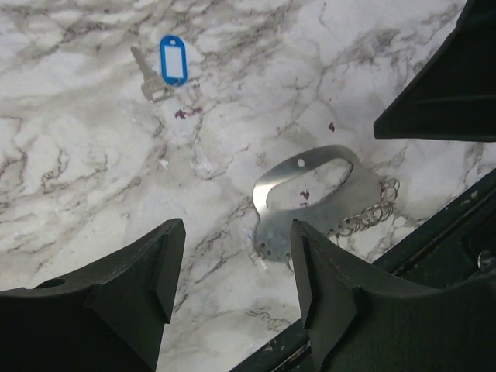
Input: If the gripper and the silver key at pixel (x=153, y=84) were listed in the camera's left-to-right order, would the silver key at pixel (x=153, y=84) come first? Return JSON.
Output: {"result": "yes"}
Input: Starting at the middle of the photo, does the path to the white label at pixel (x=173, y=52) head away from or towards the left border? Return JSON.
Output: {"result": "towards"}
